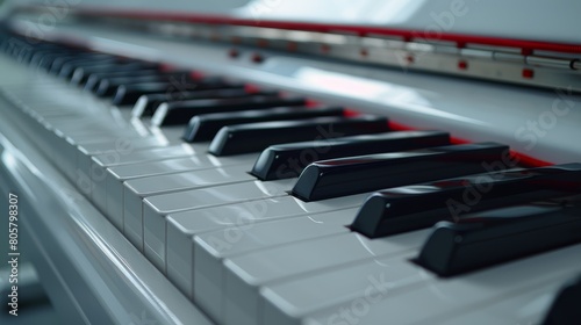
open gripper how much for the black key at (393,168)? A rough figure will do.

1 cm

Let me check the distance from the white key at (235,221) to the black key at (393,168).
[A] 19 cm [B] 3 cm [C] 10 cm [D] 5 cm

[D] 5 cm

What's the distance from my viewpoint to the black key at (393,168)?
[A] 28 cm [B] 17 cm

[A] 28 cm

